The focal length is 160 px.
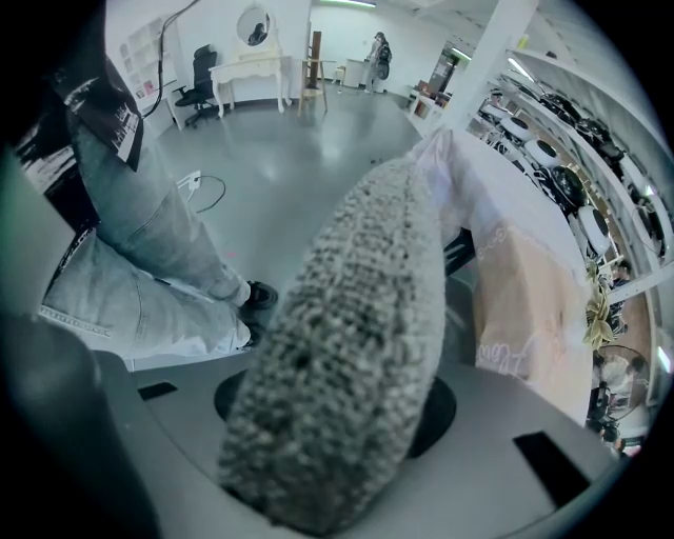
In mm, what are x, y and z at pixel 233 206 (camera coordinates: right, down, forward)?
(-713, -412, 951)

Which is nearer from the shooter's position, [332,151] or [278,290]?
[278,290]

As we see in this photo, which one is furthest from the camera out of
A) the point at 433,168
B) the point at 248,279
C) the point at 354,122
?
the point at 354,122

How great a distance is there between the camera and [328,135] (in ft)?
4.771

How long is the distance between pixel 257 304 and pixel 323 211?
71.1 cm

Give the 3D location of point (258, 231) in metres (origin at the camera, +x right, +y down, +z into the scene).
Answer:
(-0.483, -0.219, 0.916)

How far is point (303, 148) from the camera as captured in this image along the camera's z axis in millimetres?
1292

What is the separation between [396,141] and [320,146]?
105.1 centimetres

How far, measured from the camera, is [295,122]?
4.958 feet

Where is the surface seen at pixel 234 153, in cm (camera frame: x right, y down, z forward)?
(-97.2, -107.8, 117.0)

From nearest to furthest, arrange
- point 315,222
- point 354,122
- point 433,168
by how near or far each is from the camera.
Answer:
point 433,168 < point 315,222 < point 354,122

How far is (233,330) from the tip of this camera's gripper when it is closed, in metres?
0.570

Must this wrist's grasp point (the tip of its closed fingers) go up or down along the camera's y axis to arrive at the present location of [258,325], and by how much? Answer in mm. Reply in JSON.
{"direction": "down", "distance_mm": 244}

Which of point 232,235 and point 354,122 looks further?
point 354,122

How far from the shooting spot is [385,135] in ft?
5.503

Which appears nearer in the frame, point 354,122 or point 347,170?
point 347,170

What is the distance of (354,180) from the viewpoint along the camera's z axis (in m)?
1.198

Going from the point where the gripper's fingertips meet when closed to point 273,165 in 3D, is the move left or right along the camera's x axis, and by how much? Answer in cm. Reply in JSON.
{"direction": "left", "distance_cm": 52.1}

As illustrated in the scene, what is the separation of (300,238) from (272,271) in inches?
10.16

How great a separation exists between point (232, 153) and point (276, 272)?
1336mm

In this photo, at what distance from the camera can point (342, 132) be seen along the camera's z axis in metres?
1.531

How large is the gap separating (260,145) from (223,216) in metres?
0.904

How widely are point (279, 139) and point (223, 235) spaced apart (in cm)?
119.6

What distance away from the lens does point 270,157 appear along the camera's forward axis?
118.8 cm

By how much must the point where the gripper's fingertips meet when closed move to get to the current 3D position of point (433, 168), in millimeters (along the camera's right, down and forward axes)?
(274, -323, 254)

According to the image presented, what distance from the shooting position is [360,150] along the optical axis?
1410 millimetres

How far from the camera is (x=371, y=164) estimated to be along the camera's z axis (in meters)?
1.327
